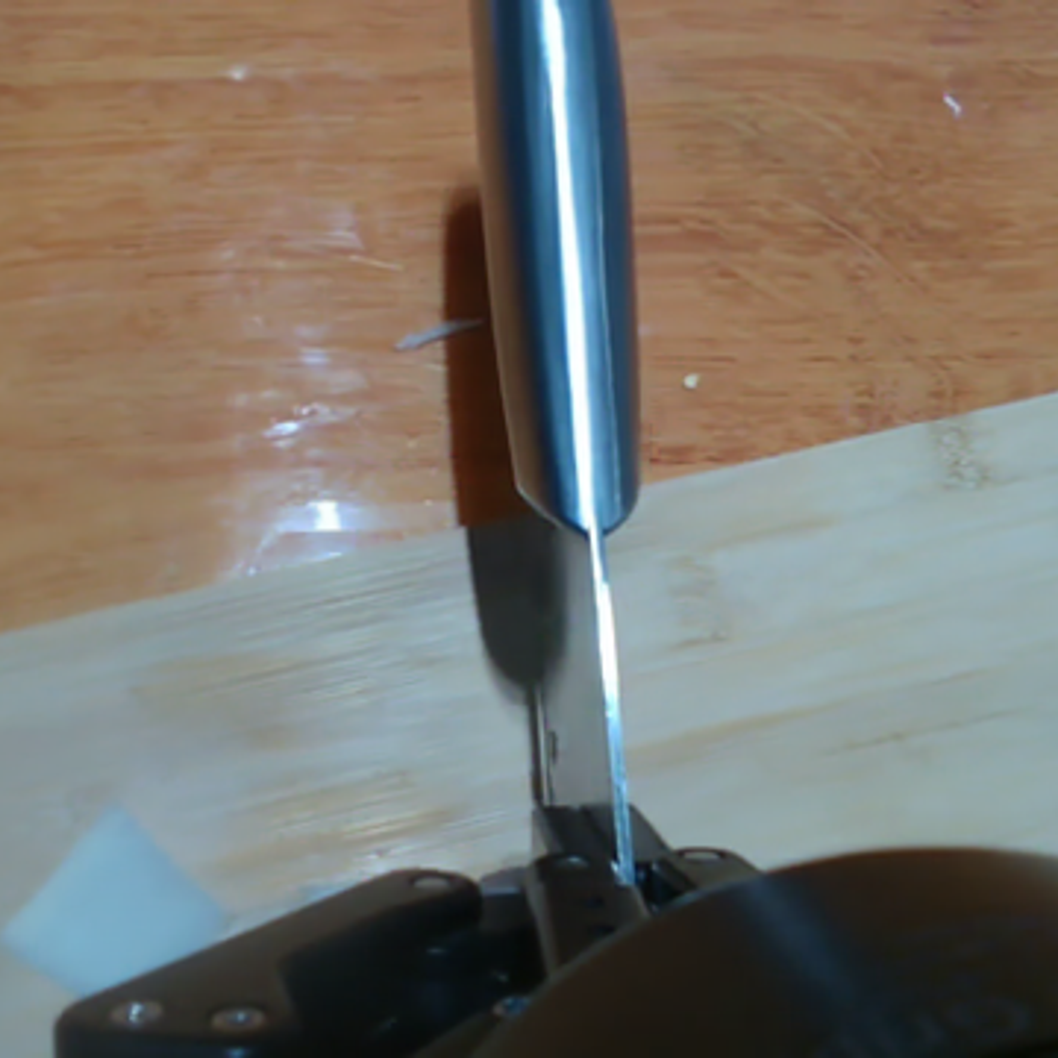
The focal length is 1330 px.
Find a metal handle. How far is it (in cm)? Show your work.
Pixel: (551, 86)
Opposite edges: (489, 268), (630, 260)
Size in the image = sqrt((630 - 489)**2 + (268 - 260)**2) = 141 px
True size ~ 2.0 cm
Distance = focal length * true size / size in the image = 1330 * 2.0 / 141 = 18.9 cm
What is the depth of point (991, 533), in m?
0.282
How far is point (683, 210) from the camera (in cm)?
31.9
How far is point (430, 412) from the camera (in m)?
0.309
